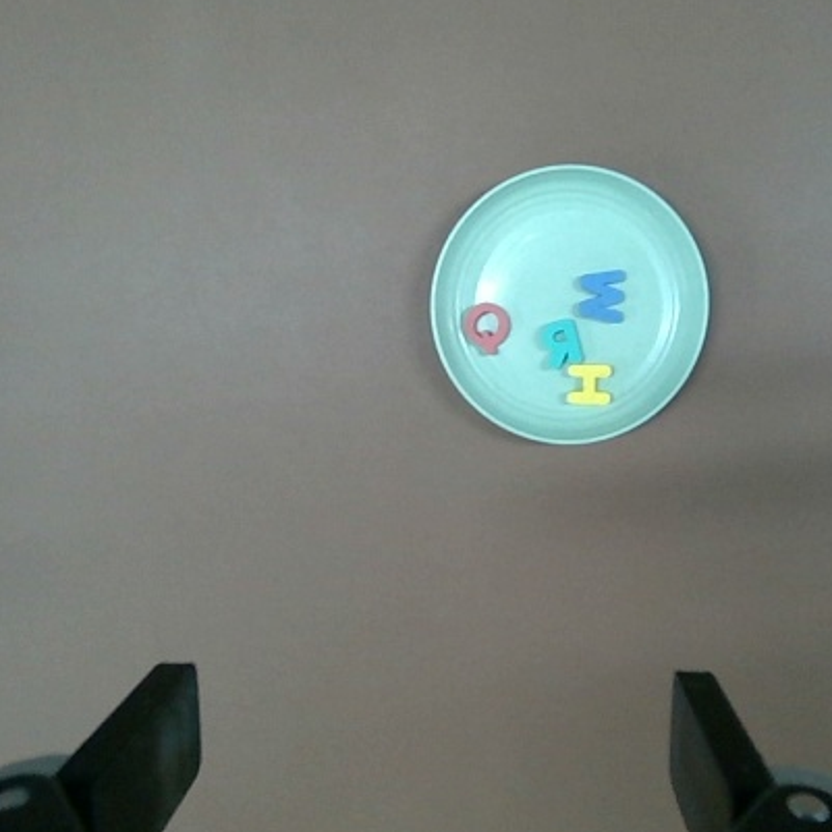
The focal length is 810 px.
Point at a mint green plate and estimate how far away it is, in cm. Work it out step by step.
Position in the image: (552, 227)
Endpoints: (570, 164), (570, 442)
Span in the image = 442 - 164 = 278 px
Physical span: about 20.0 cm
Depth = focal length * physical span / span in the image = 810 * 20.0 / 278 = 58.3 cm
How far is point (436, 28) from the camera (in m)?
0.58
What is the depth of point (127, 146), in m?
0.60
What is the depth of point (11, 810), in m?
0.11
